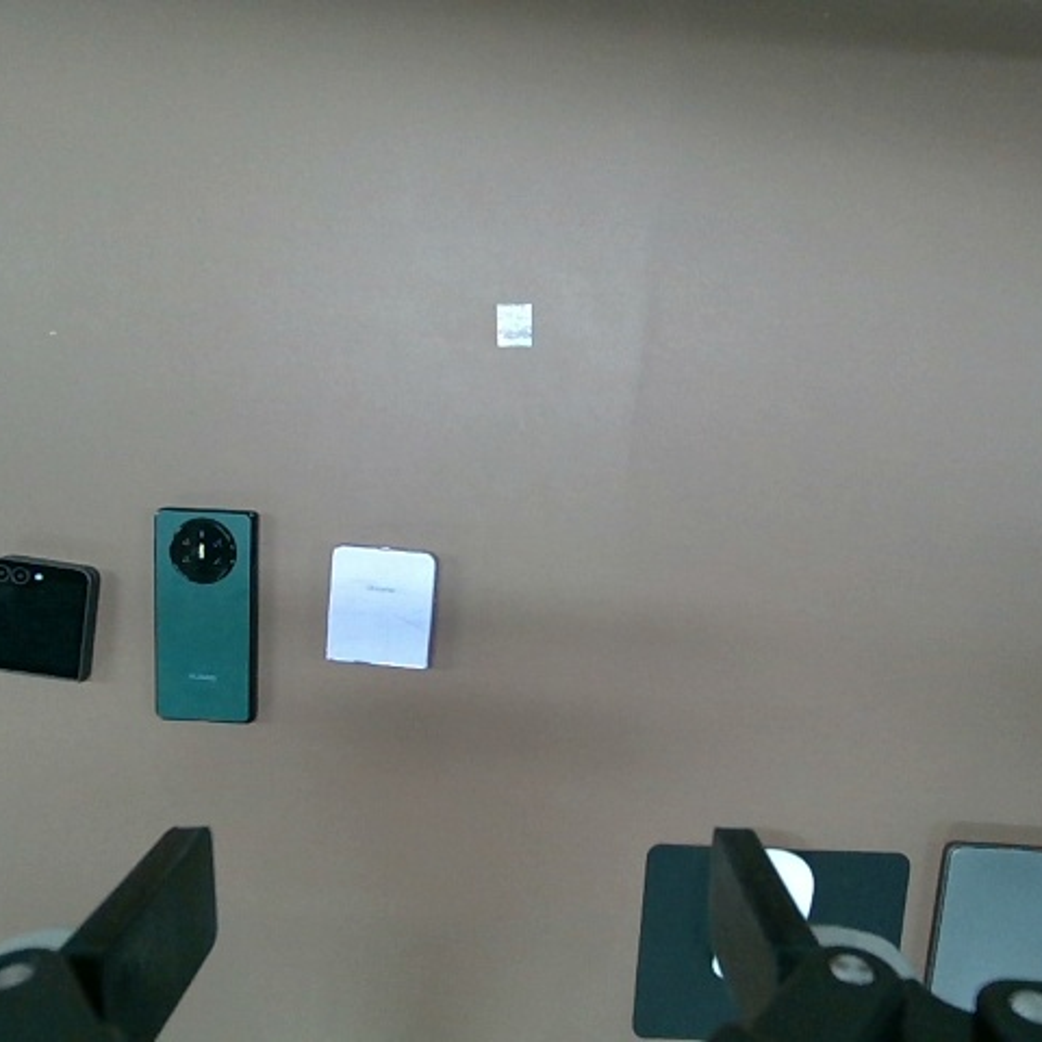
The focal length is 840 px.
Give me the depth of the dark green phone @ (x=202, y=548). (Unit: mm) Around 600 millimeters.
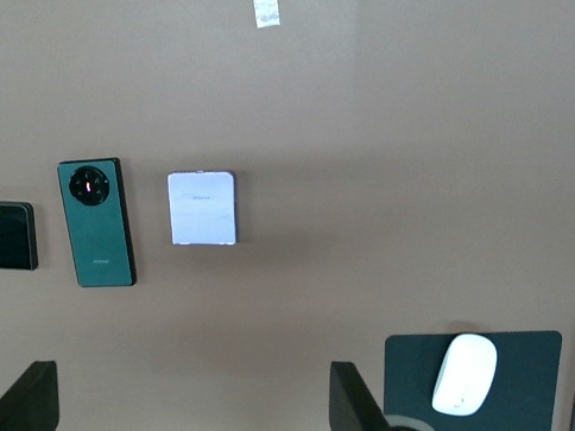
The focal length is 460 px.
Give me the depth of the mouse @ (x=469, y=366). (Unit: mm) Around 549 millimeters.
